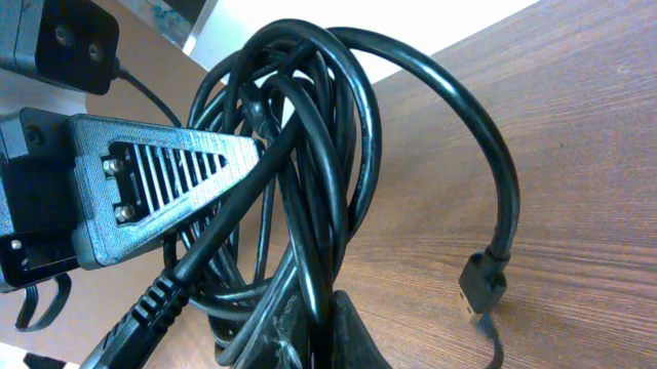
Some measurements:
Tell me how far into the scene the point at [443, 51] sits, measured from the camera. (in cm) Maybe 60.7 centimeters.
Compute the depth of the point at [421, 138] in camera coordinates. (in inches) Roughly 20.0 inches.
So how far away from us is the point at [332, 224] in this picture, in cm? Close to 9.4 centimeters.
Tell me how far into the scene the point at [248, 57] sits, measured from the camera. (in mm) Roughly 129 millimeters from the viewpoint.
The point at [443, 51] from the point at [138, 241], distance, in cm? It's about 61.3 centimeters.
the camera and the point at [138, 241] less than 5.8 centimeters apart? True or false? False.
